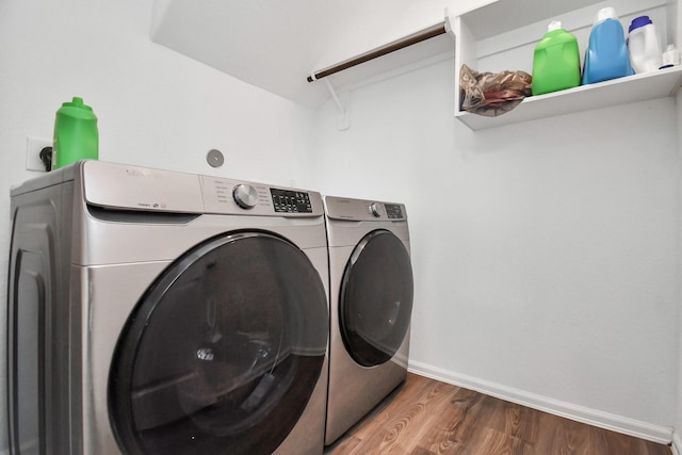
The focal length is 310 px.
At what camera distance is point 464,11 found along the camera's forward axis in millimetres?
1442

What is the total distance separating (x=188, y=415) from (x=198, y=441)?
0.08 m

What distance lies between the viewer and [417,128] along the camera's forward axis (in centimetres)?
187

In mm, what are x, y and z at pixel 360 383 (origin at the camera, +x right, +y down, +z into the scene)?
(80, 635, 1277)

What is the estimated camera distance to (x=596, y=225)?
1362mm

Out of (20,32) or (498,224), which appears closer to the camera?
(20,32)

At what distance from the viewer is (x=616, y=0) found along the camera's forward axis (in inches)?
51.8

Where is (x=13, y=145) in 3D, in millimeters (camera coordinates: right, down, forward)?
(-1141, -286, 1090)

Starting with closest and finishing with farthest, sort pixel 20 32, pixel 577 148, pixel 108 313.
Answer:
pixel 108 313
pixel 20 32
pixel 577 148

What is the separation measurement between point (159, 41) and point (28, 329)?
131 centimetres

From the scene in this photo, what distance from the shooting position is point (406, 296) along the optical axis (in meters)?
1.54

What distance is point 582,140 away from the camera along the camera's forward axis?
1.40 metres

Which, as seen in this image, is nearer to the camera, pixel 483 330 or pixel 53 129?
pixel 53 129

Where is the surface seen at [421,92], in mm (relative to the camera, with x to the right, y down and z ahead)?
(478, -804, 1859)

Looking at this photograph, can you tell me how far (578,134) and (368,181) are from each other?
3.63ft

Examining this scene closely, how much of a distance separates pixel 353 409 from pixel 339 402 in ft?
0.40

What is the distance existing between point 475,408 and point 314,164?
1779 millimetres

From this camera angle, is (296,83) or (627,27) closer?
(627,27)

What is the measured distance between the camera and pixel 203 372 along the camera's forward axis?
73 cm

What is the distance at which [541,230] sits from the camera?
4.85 feet

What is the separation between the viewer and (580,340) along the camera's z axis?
139 cm

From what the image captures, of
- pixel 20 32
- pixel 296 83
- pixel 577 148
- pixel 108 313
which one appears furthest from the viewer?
pixel 296 83

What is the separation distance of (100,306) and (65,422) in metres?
0.26
